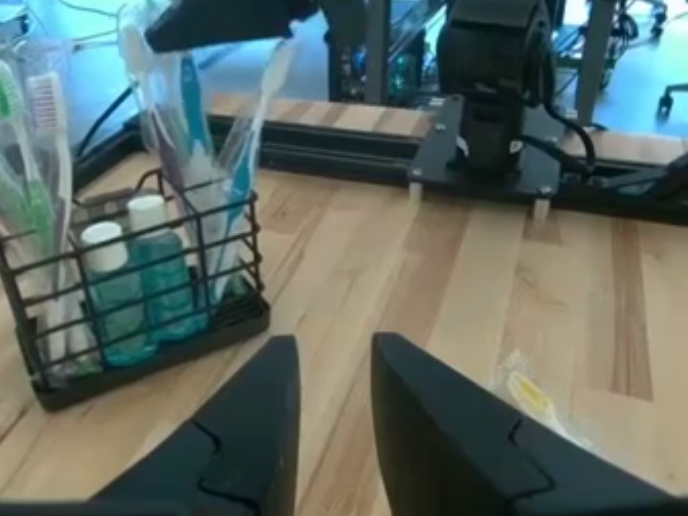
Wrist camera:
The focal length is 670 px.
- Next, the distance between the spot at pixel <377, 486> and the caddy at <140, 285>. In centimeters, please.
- Just about 17.4cm.
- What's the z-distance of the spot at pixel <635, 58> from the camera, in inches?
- The camera is 137.6in from the spot at pixel <635, 58>.
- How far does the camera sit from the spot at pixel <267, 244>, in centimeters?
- I'd estimate 54.1cm.
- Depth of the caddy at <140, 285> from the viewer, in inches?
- It's about 15.1in away.
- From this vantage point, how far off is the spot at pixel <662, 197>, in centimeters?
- Close to 56.2cm.
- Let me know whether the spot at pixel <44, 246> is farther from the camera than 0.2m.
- yes
